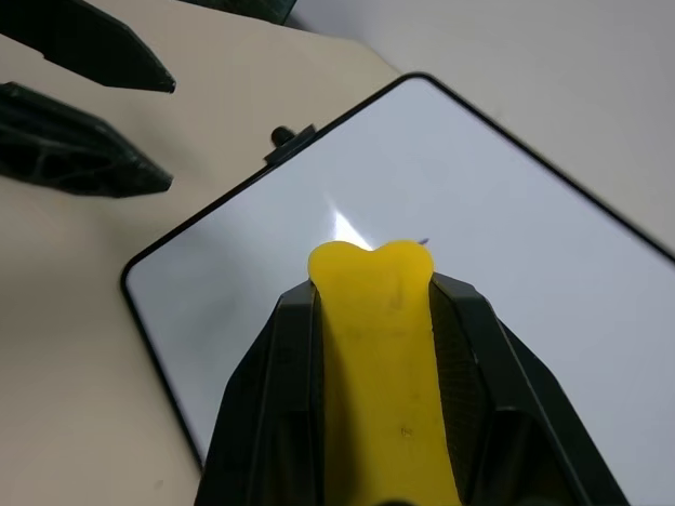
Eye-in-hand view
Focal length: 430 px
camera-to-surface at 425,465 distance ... 8.2 centimeters
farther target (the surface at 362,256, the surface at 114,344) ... the surface at 114,344
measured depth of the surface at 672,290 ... 16.5 centimeters
